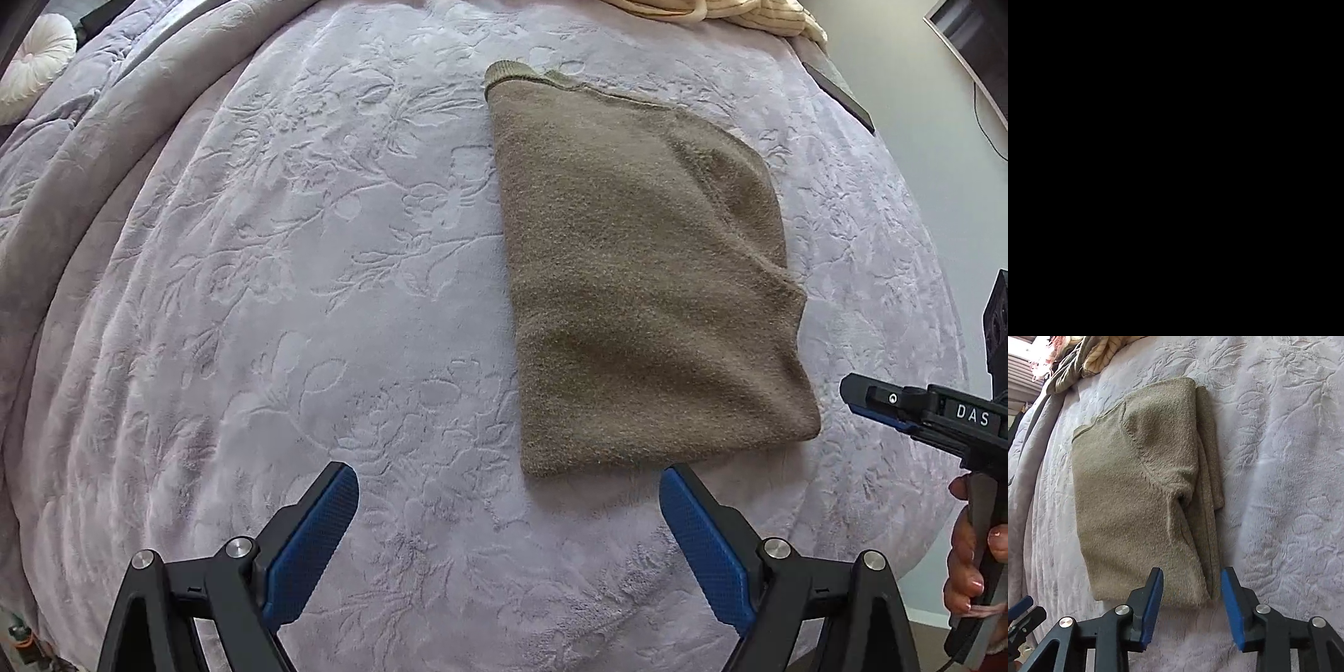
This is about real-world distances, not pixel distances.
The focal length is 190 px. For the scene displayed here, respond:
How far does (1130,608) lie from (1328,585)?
0.443ft

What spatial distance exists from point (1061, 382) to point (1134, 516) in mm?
534

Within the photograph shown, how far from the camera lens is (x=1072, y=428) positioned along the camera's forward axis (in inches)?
15.00

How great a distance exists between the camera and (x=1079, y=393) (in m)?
0.418

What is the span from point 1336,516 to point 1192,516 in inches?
4.64

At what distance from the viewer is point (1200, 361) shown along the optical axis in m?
0.201

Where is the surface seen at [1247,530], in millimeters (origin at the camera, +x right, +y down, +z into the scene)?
(59, 21, 150)

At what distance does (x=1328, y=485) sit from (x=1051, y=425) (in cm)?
71.0

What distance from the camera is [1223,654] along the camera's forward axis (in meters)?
0.133

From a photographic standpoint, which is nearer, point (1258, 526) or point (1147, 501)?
point (1258, 526)

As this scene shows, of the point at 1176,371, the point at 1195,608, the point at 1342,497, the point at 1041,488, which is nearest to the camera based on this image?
the point at 1342,497

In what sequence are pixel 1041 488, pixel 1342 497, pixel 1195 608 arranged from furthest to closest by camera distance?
1. pixel 1041 488
2. pixel 1195 608
3. pixel 1342 497

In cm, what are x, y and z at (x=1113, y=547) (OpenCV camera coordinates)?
(-6.5, 4.3, 18.9)

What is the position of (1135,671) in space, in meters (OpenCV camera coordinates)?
(-0.062, 0.224, 0.186)

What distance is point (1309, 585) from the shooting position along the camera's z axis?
0.108m

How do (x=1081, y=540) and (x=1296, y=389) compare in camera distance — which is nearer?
(x=1296, y=389)

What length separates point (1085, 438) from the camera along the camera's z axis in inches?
10.39

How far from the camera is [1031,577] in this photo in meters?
0.474

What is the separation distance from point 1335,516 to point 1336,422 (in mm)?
84

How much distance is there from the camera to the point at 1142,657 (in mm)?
184

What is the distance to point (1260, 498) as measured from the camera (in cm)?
14.7

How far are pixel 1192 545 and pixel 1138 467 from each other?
0.301 ft

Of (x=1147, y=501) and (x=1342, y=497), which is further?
(x=1147, y=501)
